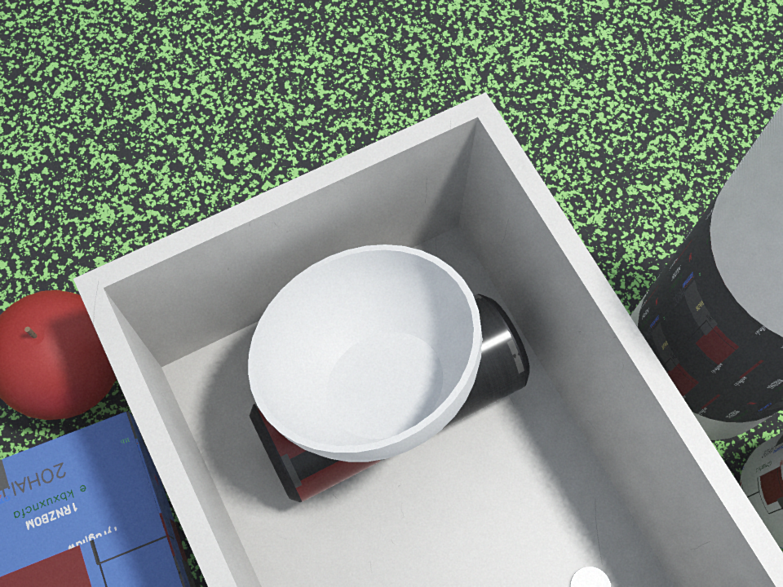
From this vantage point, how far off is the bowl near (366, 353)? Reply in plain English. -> The distance from the camera to the bowl near (366, 353) is 0.464 metres.
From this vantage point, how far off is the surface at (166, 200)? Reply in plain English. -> The distance from the camera to the surface at (166, 200) is 0.557 metres.
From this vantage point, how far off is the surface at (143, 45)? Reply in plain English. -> The distance from the camera to the surface at (143, 45) is 0.594 metres.
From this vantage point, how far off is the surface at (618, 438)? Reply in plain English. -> The distance from the camera to the surface at (618, 438) is 0.459 metres.
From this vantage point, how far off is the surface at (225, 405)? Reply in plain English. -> The distance from the camera to the surface at (225, 405) is 0.511 metres.
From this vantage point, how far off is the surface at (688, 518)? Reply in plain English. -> The distance from the camera to the surface at (688, 518) is 0.421 metres.
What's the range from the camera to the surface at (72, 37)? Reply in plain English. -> The distance between the camera and the surface at (72, 37) comes out to 0.595 metres.
